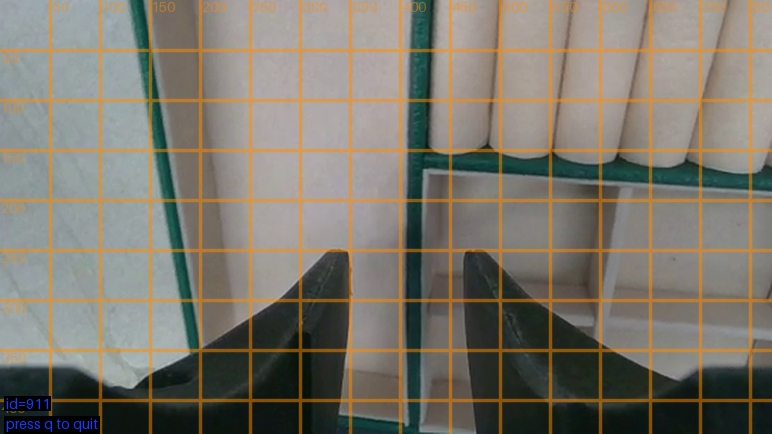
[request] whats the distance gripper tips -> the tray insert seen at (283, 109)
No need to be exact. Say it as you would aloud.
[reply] fifty-seven millimetres
